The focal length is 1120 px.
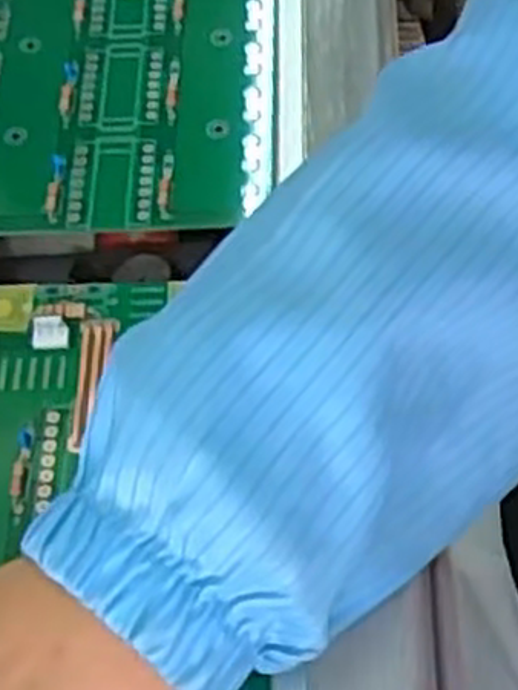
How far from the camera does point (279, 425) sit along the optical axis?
272 millimetres

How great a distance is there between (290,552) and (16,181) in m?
0.218

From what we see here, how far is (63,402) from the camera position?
0.389m

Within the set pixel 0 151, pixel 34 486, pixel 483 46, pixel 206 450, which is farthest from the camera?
pixel 0 151

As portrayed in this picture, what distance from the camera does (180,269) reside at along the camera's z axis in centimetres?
48.3

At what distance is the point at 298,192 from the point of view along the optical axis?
30.4 centimetres

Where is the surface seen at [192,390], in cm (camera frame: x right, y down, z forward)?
(-1.6, 1.0, 27.5)

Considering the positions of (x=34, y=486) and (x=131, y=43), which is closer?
(x=34, y=486)

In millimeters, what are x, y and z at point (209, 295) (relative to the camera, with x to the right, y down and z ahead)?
(-13, -13, 292)

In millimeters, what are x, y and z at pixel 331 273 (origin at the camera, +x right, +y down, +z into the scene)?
(19, -18, 284)

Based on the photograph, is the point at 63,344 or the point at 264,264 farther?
the point at 63,344

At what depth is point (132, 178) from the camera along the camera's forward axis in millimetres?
425

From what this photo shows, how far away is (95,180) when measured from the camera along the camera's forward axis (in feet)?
1.399

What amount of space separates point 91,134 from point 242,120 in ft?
0.196

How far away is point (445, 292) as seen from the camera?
289 millimetres

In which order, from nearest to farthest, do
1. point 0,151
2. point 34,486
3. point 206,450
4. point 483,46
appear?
point 206,450 < point 483,46 < point 34,486 < point 0,151

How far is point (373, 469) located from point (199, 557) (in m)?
0.047

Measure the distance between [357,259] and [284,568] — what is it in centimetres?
7.8

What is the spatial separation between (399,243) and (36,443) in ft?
0.513

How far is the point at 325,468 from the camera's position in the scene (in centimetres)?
27.5

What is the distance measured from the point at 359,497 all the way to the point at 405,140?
0.321 ft

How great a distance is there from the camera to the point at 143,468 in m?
0.272
